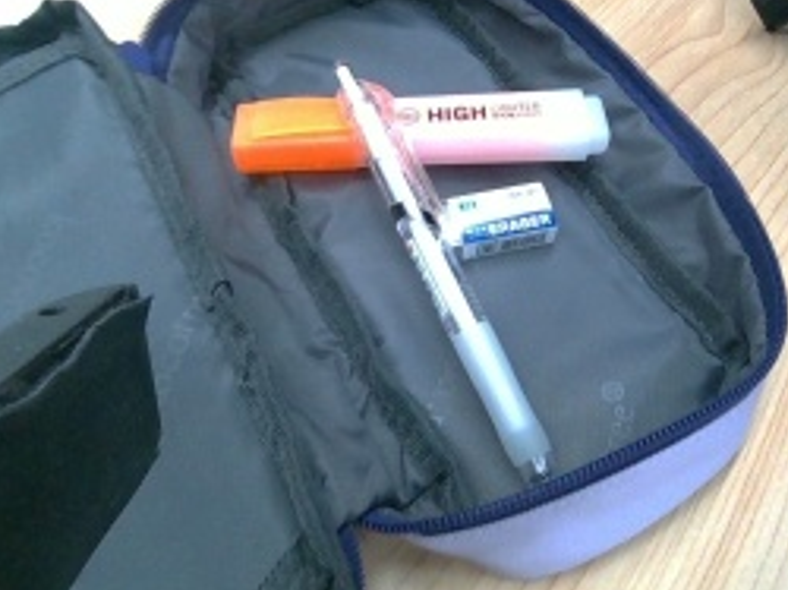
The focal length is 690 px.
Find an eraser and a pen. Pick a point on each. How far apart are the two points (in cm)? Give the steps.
Eraser: at (499, 222), depth ≈ 21.1 cm
Pen: at (452, 295), depth ≈ 18.9 cm
Gap in the image plane ≈ 2.7 cm
Depth gap = 21.1 - 18.9 = 2.2 cm
Total distance = √(gap in the image plane² + depth gap²) = √(2.7² + 2.2²) = 3.5 cm
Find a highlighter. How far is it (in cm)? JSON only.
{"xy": [442, 130], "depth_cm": 21.6}
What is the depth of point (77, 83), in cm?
19.9
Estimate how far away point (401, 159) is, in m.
0.20
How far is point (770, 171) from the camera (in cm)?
25.1
